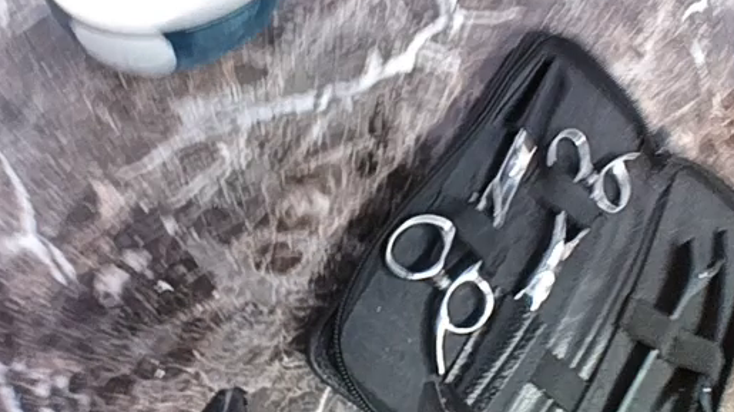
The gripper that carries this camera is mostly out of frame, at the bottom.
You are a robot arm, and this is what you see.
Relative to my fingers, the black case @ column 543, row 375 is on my right.
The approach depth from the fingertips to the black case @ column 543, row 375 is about 3in.
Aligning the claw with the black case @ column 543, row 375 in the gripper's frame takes 4in right and 3in down.
